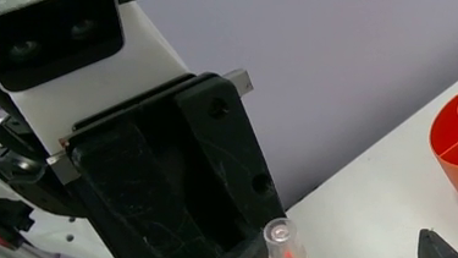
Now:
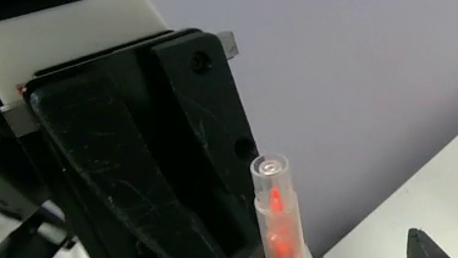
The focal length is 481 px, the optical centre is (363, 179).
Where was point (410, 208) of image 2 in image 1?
[372, 176]
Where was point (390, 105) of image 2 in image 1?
[360, 74]
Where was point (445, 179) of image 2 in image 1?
[406, 150]
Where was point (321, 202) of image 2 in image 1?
[287, 161]
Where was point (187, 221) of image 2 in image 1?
moved
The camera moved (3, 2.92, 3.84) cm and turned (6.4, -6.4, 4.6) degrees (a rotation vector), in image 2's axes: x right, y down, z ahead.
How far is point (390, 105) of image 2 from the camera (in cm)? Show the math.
In image 1: (360, 74)
Lens distortion: small
Corrected for the turn = (360, 74) rotated by (-6.4, 6.4, -4.6) degrees = (407, 127)
Parallax in y = 127 - 105 = 22 px
Pixels from centre = 127 - 179 = -52 px
Depth = (focal length * move down - pixels from centre * move ahead) / parallax = (481 * 2.92 - (-52) * 3.84) / 22 = (1404.52 - (-199.68)) / 22 = 1604.2 / 22 = 72.9 cm
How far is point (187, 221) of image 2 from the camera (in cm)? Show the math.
In image 1: it moved, so can't triangulate
Estimated depth ≈ 14.9 cm
